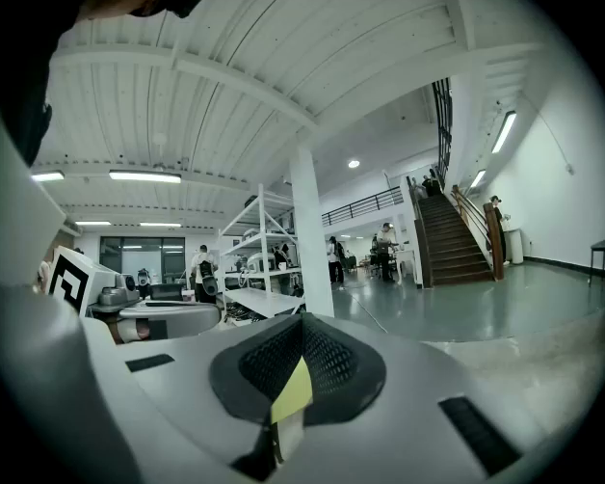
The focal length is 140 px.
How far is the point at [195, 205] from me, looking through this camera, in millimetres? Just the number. 3464
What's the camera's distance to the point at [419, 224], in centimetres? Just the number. 233.4
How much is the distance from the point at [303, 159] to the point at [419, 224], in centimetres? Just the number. 239.5
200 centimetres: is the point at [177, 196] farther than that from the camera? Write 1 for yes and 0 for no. 1
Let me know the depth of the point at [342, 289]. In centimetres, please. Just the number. 341.8
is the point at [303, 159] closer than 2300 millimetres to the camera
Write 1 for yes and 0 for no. 1
